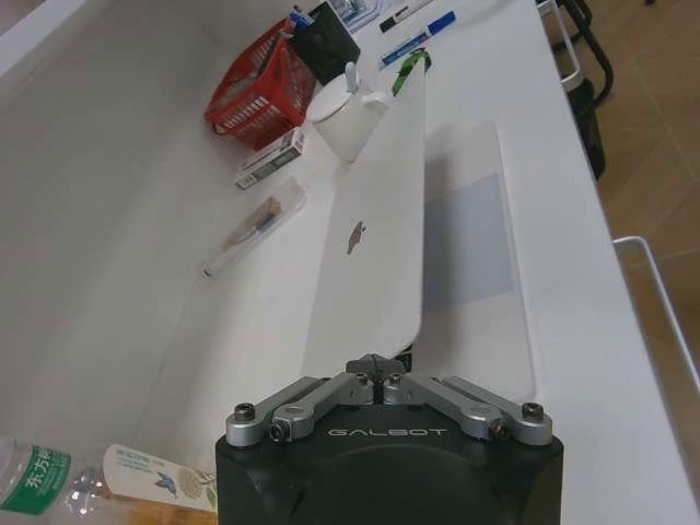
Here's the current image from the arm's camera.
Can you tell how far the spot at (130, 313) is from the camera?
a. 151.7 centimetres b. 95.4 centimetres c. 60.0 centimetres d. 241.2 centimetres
c. 60.0 centimetres
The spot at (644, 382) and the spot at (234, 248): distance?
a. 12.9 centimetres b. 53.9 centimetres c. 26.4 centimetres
b. 53.9 centimetres
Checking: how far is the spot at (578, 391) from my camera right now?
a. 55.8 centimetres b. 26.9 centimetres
b. 26.9 centimetres
